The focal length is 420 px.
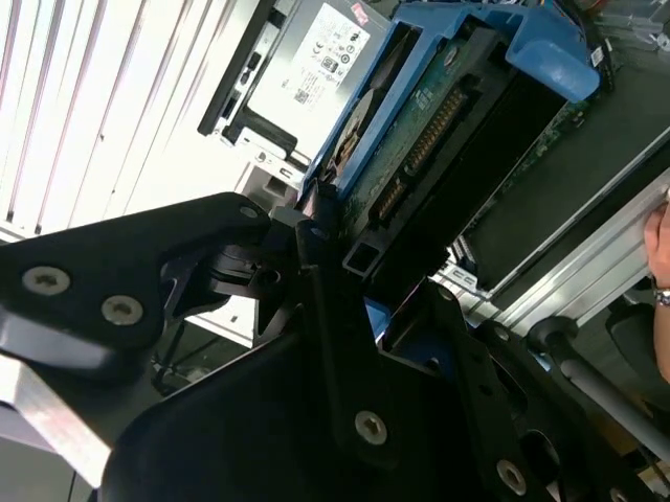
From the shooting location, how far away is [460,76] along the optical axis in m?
0.102

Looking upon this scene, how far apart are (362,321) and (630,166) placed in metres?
0.390

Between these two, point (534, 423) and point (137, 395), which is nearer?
point (137, 395)

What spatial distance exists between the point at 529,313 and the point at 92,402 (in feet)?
2.367

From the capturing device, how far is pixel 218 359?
188.5cm

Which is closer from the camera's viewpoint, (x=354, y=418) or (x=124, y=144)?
(x=354, y=418)

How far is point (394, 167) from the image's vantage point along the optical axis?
4.59 inches

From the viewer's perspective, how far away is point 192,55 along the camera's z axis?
48.0 centimetres

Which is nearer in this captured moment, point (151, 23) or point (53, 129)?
point (151, 23)

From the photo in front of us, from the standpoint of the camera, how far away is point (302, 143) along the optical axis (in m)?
0.370

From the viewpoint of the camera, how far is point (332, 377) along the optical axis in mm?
70

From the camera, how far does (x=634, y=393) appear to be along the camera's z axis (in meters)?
1.990

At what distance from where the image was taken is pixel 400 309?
0.129 m

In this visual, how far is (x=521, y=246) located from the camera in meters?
0.445

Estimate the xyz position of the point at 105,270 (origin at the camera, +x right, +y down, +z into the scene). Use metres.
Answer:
(-0.040, 0.004, 0.072)

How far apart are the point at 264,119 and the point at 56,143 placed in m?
0.356

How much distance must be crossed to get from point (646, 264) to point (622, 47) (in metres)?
0.365

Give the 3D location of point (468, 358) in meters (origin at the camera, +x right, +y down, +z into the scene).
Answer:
(0.030, 0.025, 0.093)

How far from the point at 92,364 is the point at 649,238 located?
70.4cm

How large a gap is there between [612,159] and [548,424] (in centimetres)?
38.6

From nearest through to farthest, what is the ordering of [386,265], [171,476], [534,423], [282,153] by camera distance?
[171,476], [534,423], [386,265], [282,153]

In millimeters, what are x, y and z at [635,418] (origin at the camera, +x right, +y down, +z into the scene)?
(431, 242, 584)

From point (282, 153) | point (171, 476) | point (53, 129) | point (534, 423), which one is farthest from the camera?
point (53, 129)
